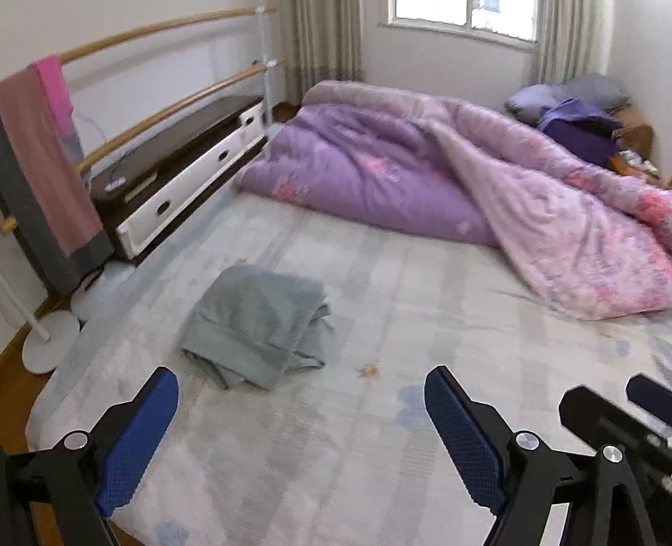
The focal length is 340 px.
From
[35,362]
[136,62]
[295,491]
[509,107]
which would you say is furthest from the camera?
[509,107]

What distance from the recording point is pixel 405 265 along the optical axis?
2.714 ft

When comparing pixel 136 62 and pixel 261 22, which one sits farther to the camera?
pixel 261 22

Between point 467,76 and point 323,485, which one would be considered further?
point 467,76

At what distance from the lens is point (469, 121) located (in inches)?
49.68

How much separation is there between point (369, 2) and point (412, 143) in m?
2.474

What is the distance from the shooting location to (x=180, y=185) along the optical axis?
5.715ft

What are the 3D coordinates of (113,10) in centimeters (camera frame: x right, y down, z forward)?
(-119.9, -151.3, 120.1)

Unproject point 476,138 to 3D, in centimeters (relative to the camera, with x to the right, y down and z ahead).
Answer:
(58.5, -54.7, 125.0)

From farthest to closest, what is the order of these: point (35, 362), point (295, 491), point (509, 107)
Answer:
point (509, 107) → point (35, 362) → point (295, 491)

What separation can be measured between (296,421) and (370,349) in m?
0.202

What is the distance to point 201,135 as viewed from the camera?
185.0cm

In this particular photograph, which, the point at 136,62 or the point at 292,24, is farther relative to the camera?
the point at 292,24

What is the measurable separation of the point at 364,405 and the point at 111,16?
7.261 feet

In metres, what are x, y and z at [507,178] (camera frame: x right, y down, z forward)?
(0.482, -0.262, 0.851)

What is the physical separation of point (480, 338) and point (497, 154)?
854mm

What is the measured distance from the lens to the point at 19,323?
117.5 centimetres

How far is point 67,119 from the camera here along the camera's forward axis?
95.9 cm

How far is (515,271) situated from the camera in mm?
803

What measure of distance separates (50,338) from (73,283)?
1.020 feet

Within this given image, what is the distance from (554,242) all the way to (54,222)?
1.719 metres

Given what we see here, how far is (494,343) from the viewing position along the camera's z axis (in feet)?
2.152

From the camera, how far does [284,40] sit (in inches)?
110.19
